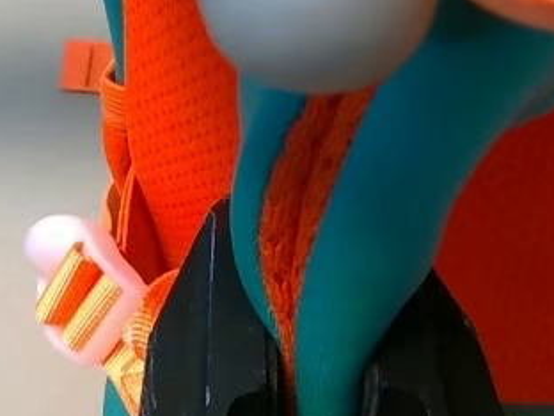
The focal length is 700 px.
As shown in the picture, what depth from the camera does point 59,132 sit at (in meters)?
0.31

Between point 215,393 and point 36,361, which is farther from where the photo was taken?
point 36,361

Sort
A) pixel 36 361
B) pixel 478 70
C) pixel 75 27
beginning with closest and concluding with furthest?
1. pixel 478 70
2. pixel 36 361
3. pixel 75 27

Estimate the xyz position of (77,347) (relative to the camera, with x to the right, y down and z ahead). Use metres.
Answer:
(-0.043, 0.030, 0.149)

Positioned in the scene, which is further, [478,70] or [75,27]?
[75,27]

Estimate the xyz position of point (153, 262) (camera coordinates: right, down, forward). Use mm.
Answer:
(-29, 12, 161)

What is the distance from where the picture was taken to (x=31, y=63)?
1.136 ft

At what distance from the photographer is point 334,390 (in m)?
0.08

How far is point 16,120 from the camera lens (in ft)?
1.05

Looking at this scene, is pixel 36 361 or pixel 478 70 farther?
pixel 36 361

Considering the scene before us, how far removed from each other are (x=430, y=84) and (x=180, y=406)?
0.04 metres

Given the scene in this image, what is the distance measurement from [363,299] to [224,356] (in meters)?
0.02

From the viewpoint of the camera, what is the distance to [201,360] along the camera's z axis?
0.273ft

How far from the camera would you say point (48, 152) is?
0.30 meters

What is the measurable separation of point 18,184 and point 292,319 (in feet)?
0.78

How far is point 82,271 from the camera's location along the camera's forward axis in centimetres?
15.4

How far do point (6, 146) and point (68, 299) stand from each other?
7.09 inches

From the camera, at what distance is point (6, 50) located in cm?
35.5

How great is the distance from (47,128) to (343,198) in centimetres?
26.8

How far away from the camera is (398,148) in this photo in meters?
0.07

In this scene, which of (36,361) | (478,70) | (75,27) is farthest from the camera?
(75,27)

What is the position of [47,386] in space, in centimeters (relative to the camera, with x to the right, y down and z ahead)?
(-7.8, 6.0, 23.2)

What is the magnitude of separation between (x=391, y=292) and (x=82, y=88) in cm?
27.9
